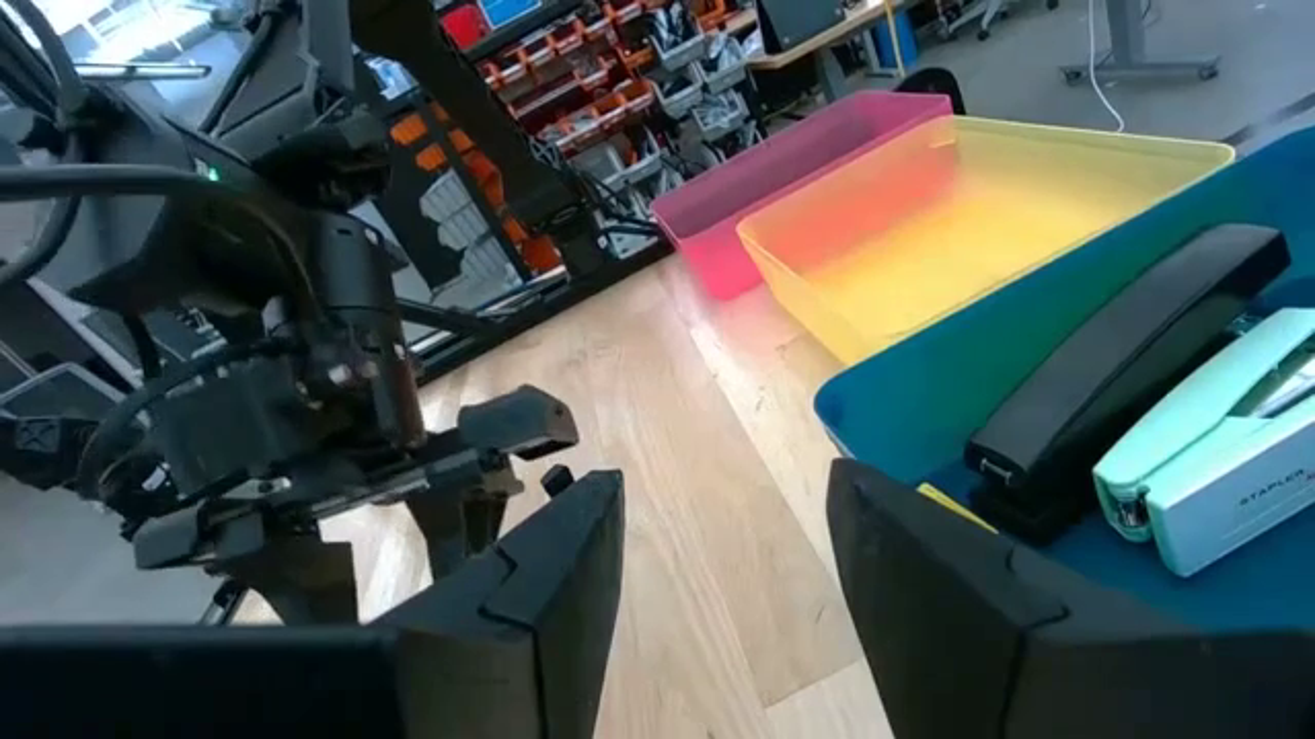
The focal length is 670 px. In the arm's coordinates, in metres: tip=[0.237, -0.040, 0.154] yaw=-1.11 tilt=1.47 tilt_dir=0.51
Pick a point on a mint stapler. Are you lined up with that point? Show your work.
Mint stapler: at (1207, 473)
Where the gripper would land if lowered vertically: below the image
Offset right in the image ≈ 0.121 m
Offset up in the image ≈ 0.084 m
Image right, in the arm's axes = (cos(yaw), sin(yaw)) = (cos(-1.11), sin(-1.11)) = (0.445, -0.896)
Image up, in the arm's axes = (-sin(yaw), cos(yaw)) = (0.896, 0.445)
Move = offset right · image right + offset up · image up = 0.121 · (0.445, -0.896) + 0.084 · (0.896, 0.445) = (0.129, -0.071) m
New position = tip + move = (0.237, -0.040) + (0.129, -0.071) = (0.366, -0.111) m
Length of the move = √(0.129² + (-0.071)²) = 0.147 m
Lined up (within 0.02 m)? 0.147 ≥ 0.02, so no
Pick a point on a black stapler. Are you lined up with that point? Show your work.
Black stapler: at (1153, 335)
Where the gripper would land if lowered vertically: below the image
Offset right in the image ≈ 0.142 m
Offset up in the image ≈ 0.140 m
Image right, in the arm's axes = (cos(yaw), sin(yaw)) = (cos(-1.11), sin(-1.11)) = (0.445, -0.896)
Image up, in the arm's axes = (-sin(yaw), cos(yaw)) = (0.896, 0.445)
Move = offset right · image right + offset up · image up = 0.142 · (0.445, -0.896) + 0.140 · (0.896, 0.445) = (0.189, -0.065) m
New position = tip + move = (0.237, -0.040) + (0.189, -0.065) = (0.426, -0.105) m
Length of the move = √(0.189² + (-0.065)²) = 0.200 m
Lined up (within 0.02 m)? 0.200 ≥ 0.02, so no
